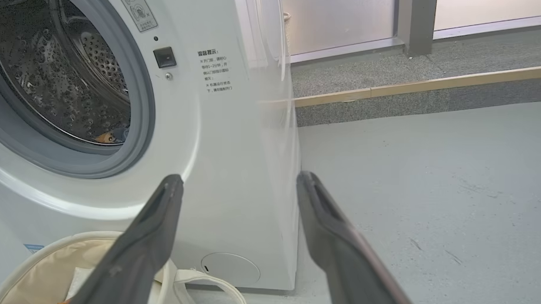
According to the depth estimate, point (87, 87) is 638 mm from the camera.
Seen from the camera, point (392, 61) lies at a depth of 1112 mm.
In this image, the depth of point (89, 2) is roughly 277 mm.
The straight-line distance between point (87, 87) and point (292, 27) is 808 mm.
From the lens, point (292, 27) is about 1149 mm away.
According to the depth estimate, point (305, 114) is 1013 mm from the camera.
